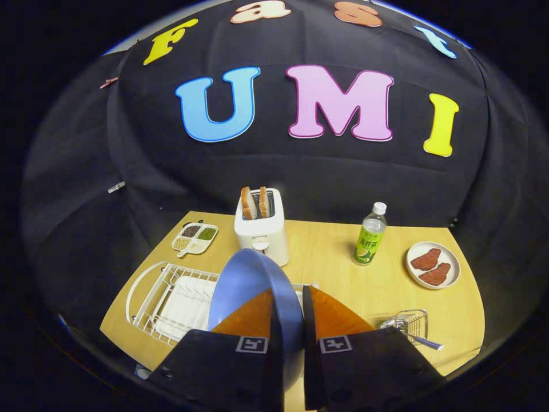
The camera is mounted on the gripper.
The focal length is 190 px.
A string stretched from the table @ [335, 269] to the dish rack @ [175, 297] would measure 46.5 cm.
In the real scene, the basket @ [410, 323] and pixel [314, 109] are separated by 75.0 cm, point to point.
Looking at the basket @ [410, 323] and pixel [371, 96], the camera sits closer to the basket @ [410, 323].
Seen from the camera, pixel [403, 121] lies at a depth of 47.4 cm.
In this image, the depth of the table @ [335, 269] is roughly 48.9 cm.
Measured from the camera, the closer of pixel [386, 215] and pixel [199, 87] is pixel [199, 87].
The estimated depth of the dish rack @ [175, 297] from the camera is 39.8 cm.
